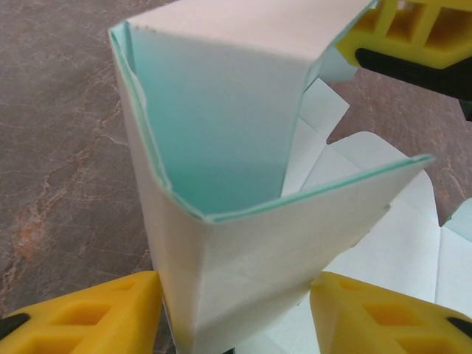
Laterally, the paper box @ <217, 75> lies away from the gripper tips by 0.4 centimeters left.
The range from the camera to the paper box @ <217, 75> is 5.2 centimeters.
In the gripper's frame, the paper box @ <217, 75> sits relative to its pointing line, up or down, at 6.6 centimeters up.
